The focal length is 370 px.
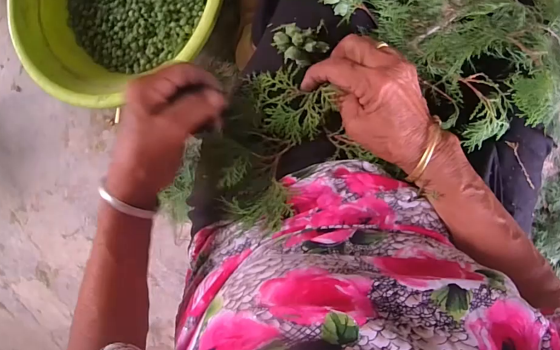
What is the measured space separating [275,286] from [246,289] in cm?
2.1

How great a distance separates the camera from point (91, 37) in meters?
0.695

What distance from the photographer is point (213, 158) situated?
0.314 m

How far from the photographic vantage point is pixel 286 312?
0.653ft

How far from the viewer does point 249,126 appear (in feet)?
1.107

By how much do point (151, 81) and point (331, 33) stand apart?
16.5 cm

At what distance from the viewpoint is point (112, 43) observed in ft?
2.288

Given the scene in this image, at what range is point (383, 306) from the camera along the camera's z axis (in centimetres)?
20.7

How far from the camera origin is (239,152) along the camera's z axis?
312 millimetres

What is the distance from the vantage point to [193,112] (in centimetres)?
29.0

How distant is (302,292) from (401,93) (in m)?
0.168

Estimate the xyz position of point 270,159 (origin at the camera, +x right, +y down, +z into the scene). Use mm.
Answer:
(-9, -14, 333)

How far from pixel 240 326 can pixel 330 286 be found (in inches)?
2.30

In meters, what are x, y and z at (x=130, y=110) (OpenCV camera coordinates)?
(-0.118, -0.048, 0.274)

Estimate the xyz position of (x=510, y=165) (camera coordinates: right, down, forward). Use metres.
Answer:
(0.240, 0.000, 0.337)

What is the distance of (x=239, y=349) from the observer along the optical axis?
0.188m
